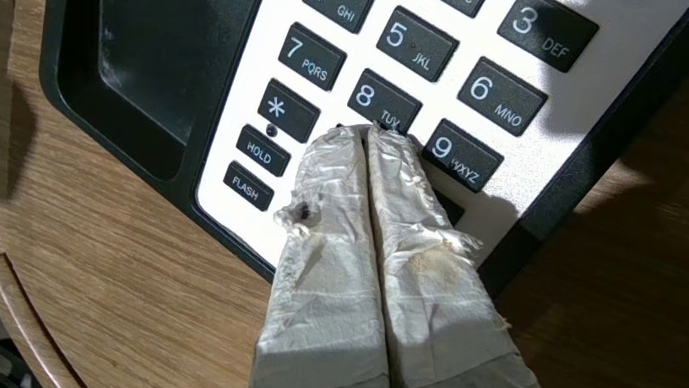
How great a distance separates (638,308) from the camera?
0.471 feet

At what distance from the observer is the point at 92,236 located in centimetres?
21.8

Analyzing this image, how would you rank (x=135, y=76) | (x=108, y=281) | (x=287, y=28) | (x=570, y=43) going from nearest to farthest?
(x=570, y=43), (x=287, y=28), (x=135, y=76), (x=108, y=281)

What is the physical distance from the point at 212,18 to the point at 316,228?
0.069 meters

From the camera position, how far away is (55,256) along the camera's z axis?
233 millimetres

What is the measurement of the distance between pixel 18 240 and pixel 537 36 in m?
0.236

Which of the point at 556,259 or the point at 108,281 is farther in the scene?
the point at 108,281

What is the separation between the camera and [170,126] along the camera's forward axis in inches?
6.33

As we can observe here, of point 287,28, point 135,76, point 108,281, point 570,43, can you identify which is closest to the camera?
point 570,43

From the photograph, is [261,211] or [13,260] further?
[13,260]

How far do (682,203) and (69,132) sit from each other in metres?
0.202

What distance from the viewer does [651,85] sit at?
0.318ft

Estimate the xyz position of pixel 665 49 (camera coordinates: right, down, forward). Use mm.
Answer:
(54, -24, 94)

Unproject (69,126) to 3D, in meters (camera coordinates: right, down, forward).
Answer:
(-0.106, -0.026, 0.203)

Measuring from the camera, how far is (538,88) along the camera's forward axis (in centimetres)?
10.6

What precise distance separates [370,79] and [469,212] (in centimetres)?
3.7

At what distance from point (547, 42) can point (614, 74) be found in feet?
0.042

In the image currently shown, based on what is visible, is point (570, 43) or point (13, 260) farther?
point (13, 260)

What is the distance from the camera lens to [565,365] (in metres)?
0.157

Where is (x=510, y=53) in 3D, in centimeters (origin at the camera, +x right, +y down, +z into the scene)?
(3.2, -2.7, 10.6)

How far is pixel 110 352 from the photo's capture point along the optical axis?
0.233 m

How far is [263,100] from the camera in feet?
0.446

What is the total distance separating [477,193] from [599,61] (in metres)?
0.036
